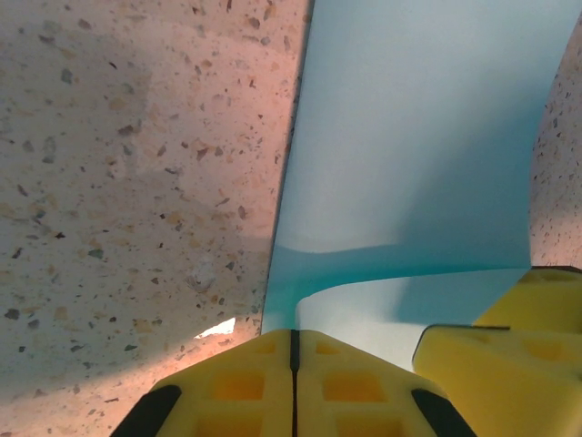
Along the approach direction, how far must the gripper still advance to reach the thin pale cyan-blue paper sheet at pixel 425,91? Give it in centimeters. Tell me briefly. Around 5.2cm forward.
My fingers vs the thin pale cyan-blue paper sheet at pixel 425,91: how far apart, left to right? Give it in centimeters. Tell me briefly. Roughly 4.1cm to the right for the thin pale cyan-blue paper sheet at pixel 425,91.
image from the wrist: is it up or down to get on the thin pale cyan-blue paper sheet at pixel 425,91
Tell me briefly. Direction: up.
